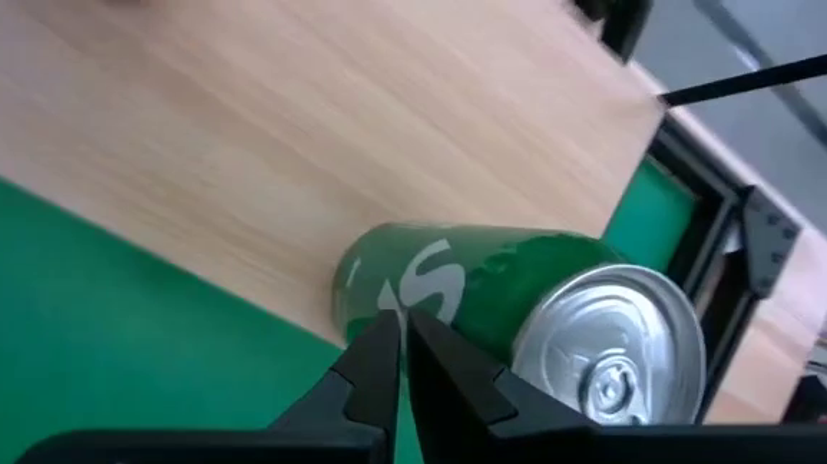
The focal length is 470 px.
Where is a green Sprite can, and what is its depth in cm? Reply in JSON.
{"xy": [572, 314], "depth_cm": 10.8}
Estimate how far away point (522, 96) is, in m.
0.227
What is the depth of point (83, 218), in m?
0.177
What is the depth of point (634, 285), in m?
0.115
